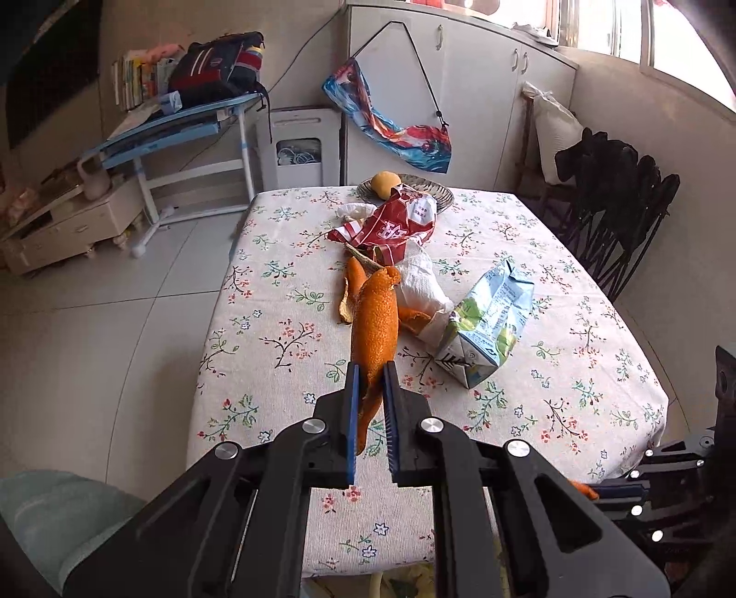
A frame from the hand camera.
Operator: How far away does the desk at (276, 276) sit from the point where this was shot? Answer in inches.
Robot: 11.8 inches or so.
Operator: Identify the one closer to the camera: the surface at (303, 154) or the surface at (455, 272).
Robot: The surface at (455, 272), it seems.
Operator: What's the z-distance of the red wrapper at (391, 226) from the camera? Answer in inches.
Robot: Approximately 13.2 inches.
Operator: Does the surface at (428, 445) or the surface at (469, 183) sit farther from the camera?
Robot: It's the surface at (469, 183).
